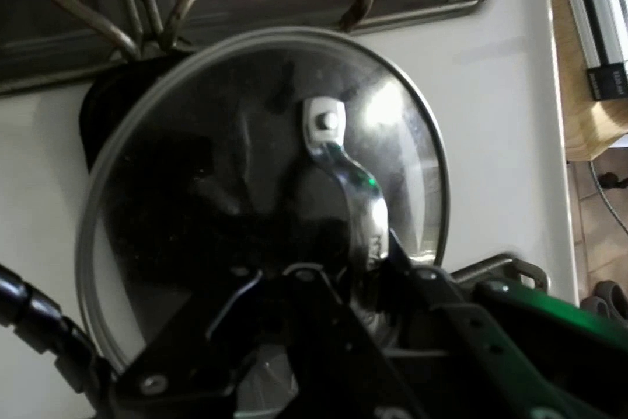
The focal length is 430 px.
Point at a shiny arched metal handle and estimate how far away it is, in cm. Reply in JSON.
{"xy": [323, 121], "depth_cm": 15.7}
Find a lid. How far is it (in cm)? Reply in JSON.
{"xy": [220, 196], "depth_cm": 16.4}
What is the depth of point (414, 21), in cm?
27.5
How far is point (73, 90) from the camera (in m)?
0.21
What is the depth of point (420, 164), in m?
0.20
